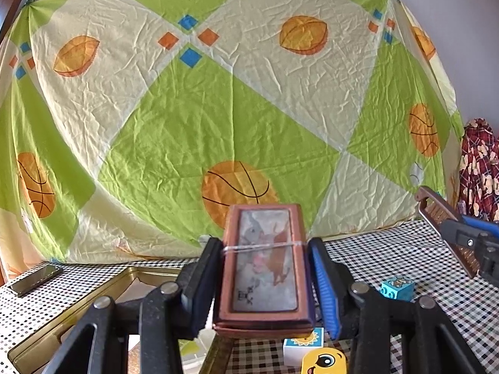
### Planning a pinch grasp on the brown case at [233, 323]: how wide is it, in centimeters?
Maybe 3.9 centimeters.

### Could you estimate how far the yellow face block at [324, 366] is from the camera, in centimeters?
14.4 centimeters, roughly.

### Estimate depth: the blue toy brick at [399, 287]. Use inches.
Close to 9.6 inches.

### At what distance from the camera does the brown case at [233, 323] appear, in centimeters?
The camera is 8.0 centimeters from the brown case at [233, 323].

